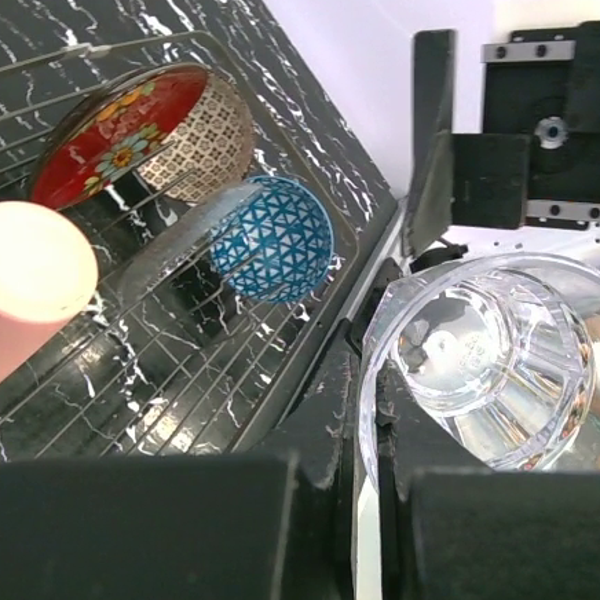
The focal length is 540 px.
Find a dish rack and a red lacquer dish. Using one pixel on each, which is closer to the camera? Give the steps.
Dish rack: pixel (185, 369), depth ≈ 47.2 cm
Red lacquer dish: pixel (120, 125), depth ≈ 39.6 cm
Compare the depths: 39.6 < 47.2
Closer to the camera: red lacquer dish
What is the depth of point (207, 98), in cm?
48.3
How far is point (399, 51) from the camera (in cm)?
83.5
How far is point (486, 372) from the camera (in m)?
0.182
